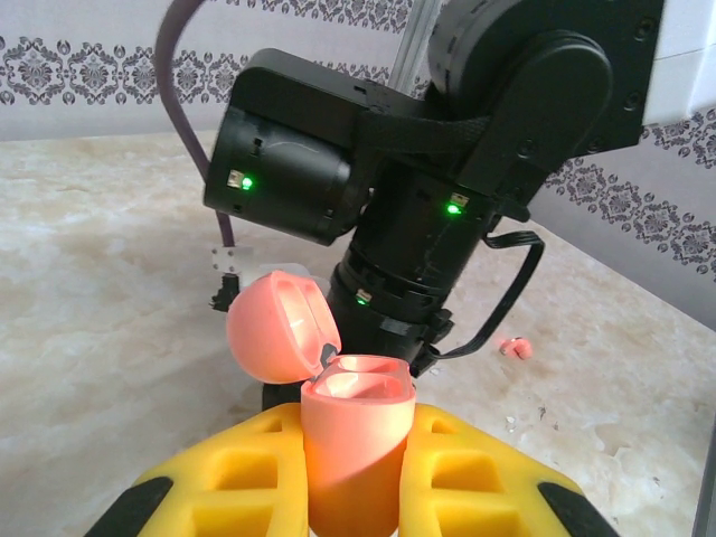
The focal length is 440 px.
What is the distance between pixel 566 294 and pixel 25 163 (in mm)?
646

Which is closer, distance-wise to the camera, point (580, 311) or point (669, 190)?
point (580, 311)

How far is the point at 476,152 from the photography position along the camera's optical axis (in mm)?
150

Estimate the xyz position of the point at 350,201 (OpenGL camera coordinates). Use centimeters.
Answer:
(0.0, 2.8, -17.7)

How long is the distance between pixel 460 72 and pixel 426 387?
0.279 m

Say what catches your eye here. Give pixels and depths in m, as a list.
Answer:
- open coral charging case (356,448): 0.073 m

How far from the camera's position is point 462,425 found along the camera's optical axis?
0.081m

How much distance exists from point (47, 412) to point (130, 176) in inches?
12.11

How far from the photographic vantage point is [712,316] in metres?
0.660

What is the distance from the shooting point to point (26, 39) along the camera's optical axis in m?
0.456

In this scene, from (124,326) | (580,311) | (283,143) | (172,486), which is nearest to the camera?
(172,486)

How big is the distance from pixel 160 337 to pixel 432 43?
27.6 centimetres

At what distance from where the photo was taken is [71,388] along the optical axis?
0.282 meters

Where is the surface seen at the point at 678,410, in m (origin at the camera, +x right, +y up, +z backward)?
(0.333, -0.140, -0.442)

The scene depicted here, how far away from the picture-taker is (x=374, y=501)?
74 mm

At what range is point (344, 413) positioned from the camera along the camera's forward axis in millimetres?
73

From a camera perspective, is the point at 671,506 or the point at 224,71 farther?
the point at 224,71

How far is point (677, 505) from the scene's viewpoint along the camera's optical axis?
1.136 feet
